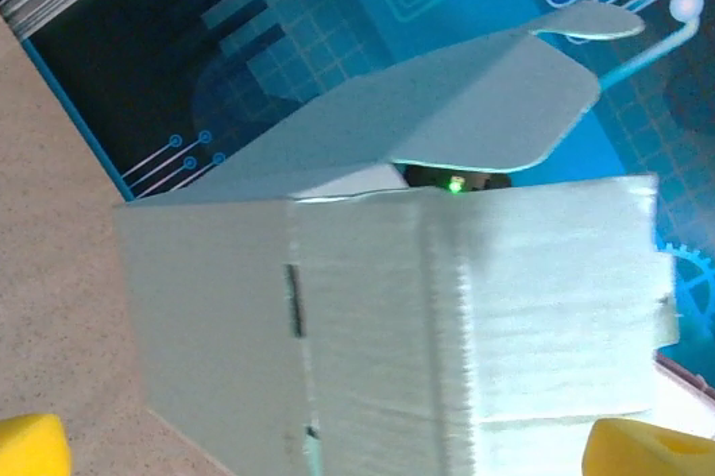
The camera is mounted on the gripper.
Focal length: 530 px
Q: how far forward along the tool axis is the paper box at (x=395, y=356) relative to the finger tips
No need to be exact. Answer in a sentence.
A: The gripper's remaining advance to be level with the paper box is 3 centimetres.
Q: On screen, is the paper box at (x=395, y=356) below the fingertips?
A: No.
